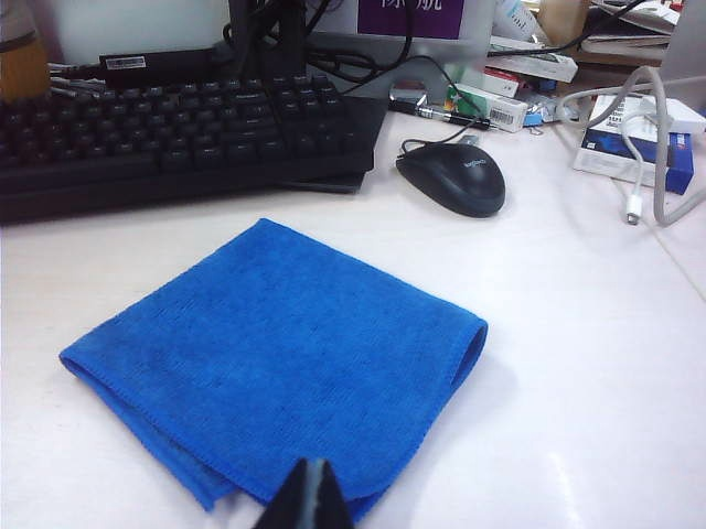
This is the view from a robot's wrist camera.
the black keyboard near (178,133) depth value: 40.2 centimetres
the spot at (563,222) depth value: 40.0 centimetres
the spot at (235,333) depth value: 26.8 centimetres
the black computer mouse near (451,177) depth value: 39.4 centimetres
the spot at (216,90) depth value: 44.9 centimetres
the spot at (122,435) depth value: 23.5 centimetres
